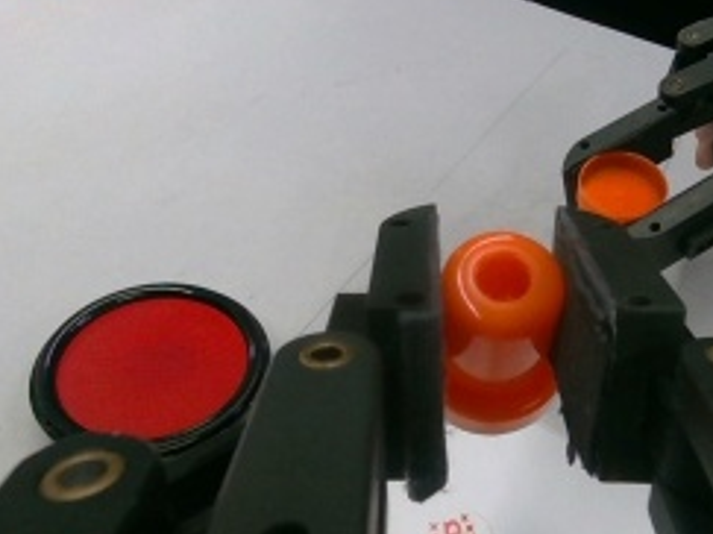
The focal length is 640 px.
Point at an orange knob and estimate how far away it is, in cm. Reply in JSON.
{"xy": [500, 271], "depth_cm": 10.5}
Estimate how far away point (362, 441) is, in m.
0.065
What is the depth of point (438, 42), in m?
0.401
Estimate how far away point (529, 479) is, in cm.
20.3
